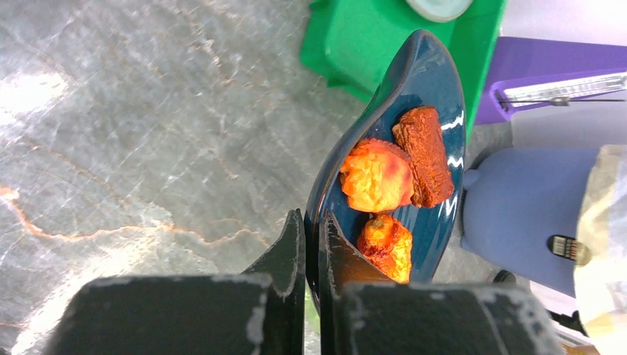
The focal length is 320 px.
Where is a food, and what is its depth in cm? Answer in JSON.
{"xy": [377, 177], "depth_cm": 15.3}
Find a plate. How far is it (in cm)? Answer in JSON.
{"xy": [425, 74], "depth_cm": 18.2}
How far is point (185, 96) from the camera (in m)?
0.245
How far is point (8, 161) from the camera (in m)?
0.190
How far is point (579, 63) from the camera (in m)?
0.358
